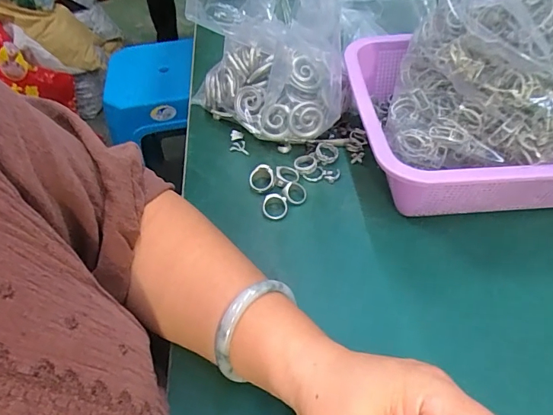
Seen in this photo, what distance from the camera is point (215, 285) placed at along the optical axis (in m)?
0.277

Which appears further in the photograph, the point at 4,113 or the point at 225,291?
the point at 225,291

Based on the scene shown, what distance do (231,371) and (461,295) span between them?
0.195 metres

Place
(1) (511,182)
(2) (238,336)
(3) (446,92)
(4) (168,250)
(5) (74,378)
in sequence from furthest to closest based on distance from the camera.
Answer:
(3) (446,92) > (1) (511,182) > (4) (168,250) > (2) (238,336) > (5) (74,378)

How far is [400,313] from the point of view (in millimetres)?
339

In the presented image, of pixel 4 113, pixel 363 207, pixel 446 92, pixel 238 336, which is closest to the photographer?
pixel 4 113

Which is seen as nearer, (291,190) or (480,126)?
(480,126)

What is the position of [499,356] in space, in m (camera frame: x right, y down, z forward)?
(0.162, 0.108, 0.310)

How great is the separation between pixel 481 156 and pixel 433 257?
0.092m

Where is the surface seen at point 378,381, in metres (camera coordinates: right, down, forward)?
(0.049, 0.084, 0.207)

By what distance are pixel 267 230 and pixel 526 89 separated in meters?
0.232

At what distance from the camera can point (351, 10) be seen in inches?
21.41

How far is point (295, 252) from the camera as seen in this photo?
37.5 centimetres

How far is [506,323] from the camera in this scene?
32.7cm

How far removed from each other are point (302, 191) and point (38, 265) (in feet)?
0.843

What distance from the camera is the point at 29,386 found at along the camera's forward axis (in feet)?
0.564

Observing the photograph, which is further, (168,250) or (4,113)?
(168,250)

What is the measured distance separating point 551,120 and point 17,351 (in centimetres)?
35.0

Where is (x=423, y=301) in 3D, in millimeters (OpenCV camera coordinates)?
(118, 76, 345)

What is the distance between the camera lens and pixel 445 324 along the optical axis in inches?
13.00

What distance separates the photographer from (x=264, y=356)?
0.816 ft

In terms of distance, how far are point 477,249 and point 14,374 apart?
0.346m

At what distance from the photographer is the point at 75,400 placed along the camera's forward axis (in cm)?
18.4
